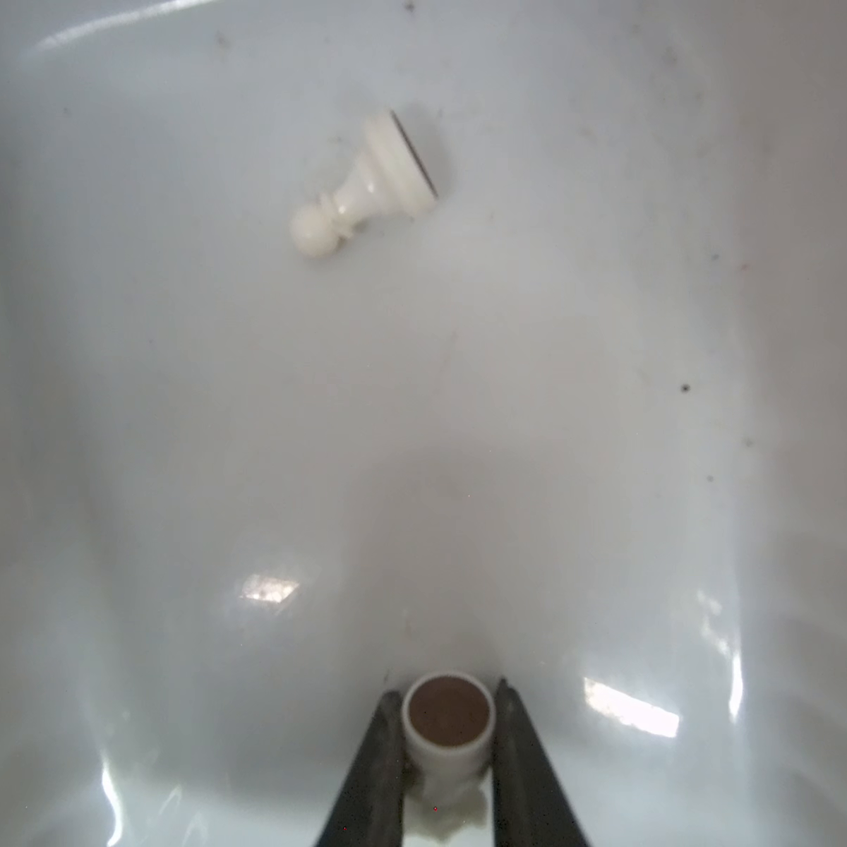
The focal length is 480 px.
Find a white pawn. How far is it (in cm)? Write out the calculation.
Pixel: (364, 188)
Endpoints: (299, 207), (418, 156)
Span in the image = √((418 − 299)² + (207 − 156)²) = 129 px
True span ≈ 2.2 cm
Depth = focal length × true span ÷ span in the image = 480 × 2.2 ÷ 129 = 8.2 cm
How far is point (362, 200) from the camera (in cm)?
8.1
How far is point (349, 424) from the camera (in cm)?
8.9
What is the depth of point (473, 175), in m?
0.082
